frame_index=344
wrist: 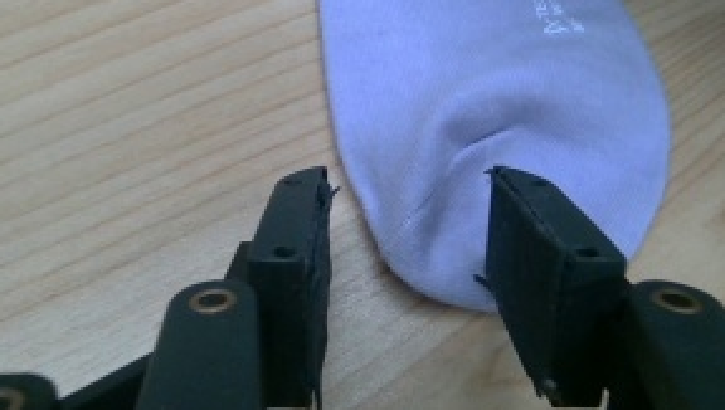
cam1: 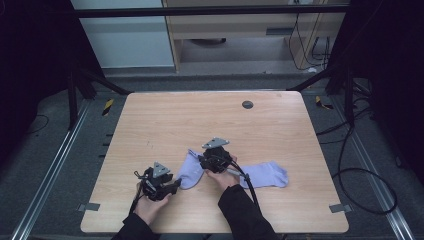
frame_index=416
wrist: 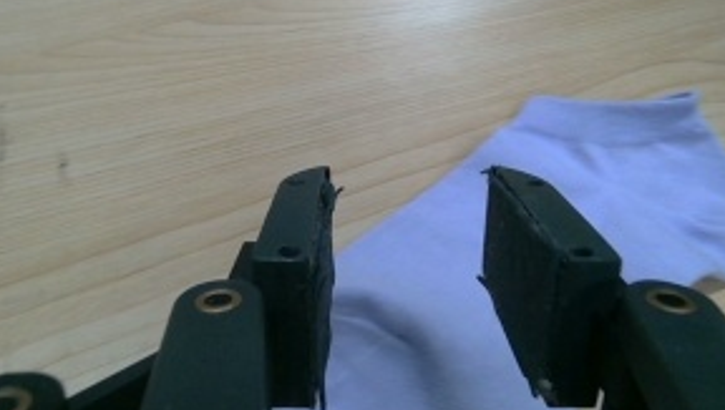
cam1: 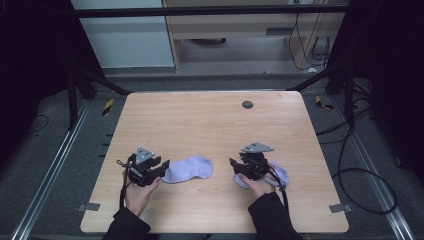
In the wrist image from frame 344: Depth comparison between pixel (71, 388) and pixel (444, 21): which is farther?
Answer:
pixel (444, 21)
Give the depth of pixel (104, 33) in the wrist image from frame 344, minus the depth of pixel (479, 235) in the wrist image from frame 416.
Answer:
-48 mm
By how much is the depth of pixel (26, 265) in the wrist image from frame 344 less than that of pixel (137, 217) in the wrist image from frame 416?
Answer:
72 mm
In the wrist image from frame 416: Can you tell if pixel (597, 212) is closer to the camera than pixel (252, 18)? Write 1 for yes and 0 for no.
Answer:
1
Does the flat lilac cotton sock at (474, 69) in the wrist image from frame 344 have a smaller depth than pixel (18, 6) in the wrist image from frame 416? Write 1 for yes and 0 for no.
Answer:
1
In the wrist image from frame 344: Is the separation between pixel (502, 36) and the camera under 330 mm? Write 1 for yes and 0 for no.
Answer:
1
